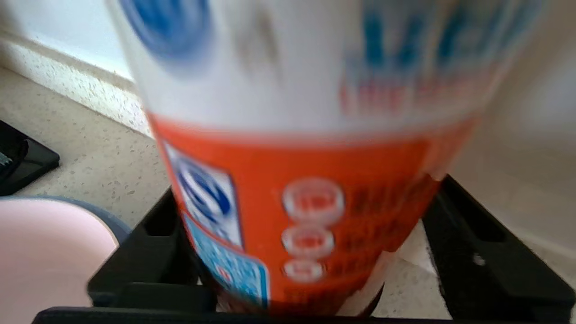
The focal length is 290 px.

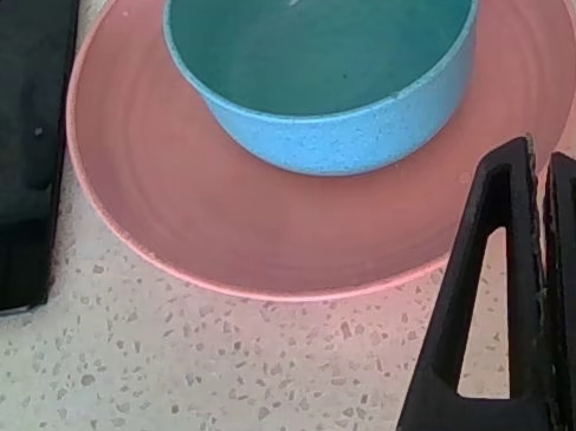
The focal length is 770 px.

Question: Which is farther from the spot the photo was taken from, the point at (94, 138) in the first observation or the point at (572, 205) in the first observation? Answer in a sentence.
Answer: Looking at the point at (94, 138) in the first observation and the point at (572, 205) in the first observation, the one further back is the point at (94, 138) in the first observation.

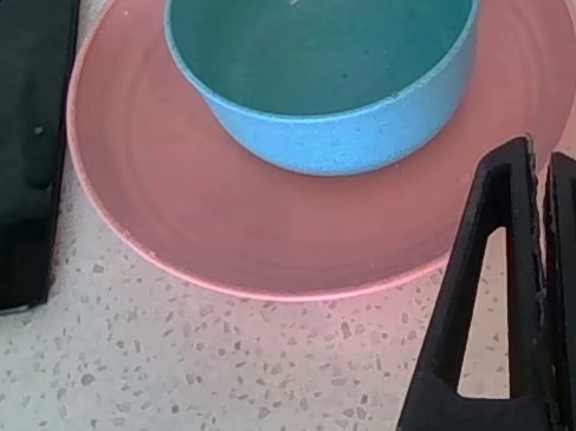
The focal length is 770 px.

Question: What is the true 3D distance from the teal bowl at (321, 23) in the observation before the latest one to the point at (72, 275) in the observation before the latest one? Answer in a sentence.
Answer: Going straight from the teal bowl at (321, 23) in the observation before the latest one to the point at (72, 275) in the observation before the latest one covers 15.0 cm.

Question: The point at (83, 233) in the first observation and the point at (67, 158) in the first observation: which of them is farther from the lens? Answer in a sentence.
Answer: Between the point at (83, 233) in the first observation and the point at (67, 158) in the first observation, the greater distance from the camera belongs to the point at (67, 158) in the first observation.

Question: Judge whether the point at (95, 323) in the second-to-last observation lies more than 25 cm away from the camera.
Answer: yes

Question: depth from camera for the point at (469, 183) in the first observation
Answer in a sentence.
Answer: The camera sees the point at (469, 183) in the first observation at a depth of 17.7 cm.

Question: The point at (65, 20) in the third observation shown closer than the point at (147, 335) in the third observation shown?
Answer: no

